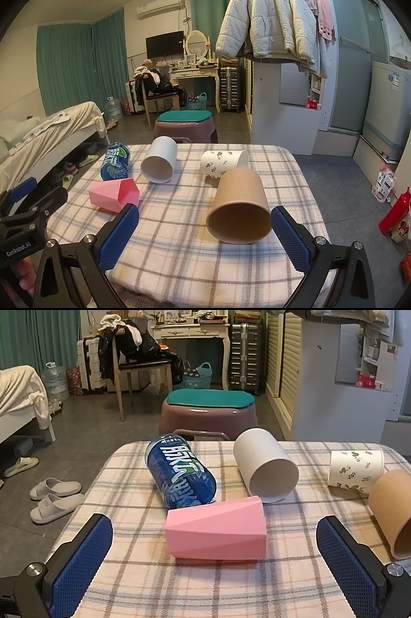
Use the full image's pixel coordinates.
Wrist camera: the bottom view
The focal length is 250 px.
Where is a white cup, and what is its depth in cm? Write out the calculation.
Location: (265, 471)
Edge pixels: (243, 480), (284, 449)
Span in the image = sqrt((284 - 243)^2 + (480 - 449)^2) = 51 px
True span: about 6.6 cm
Distance = focal length * true span / span in the image = 250 * 6.6 / 51 = 32.4 cm
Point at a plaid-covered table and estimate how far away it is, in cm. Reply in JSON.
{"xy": [223, 606], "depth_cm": 19.6}
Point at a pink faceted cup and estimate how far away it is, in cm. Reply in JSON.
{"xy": [217, 530], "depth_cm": 22.0}
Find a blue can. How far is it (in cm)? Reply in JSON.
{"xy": [180, 475], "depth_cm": 27.6}
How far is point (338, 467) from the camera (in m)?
0.320
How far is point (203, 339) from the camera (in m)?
2.348
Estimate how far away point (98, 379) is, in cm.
247.3
